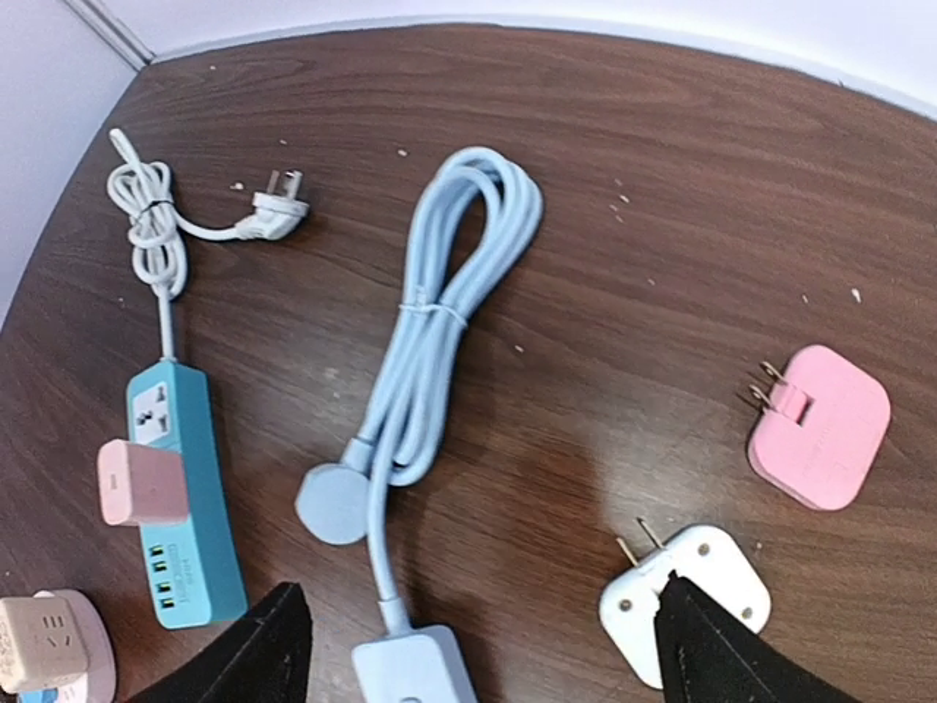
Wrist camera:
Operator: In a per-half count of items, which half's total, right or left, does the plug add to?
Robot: Left
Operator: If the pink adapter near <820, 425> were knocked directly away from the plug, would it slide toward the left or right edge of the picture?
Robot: Right
